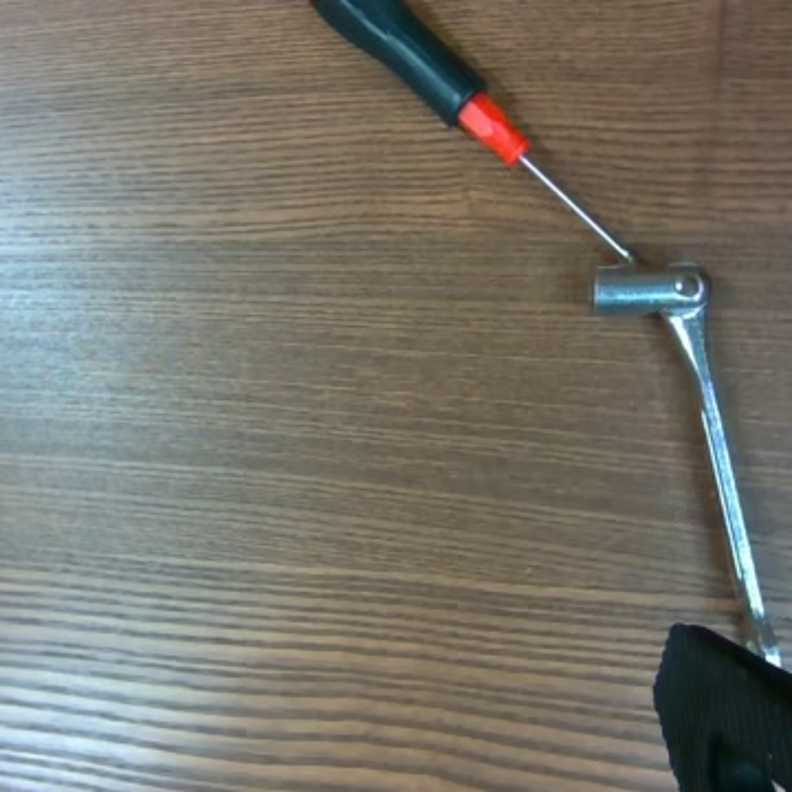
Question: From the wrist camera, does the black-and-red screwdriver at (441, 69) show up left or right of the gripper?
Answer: right

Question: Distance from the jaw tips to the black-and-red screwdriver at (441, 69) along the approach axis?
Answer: 0.177 m

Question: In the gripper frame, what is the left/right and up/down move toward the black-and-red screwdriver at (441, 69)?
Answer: 0.040 m right, 0.071 m up

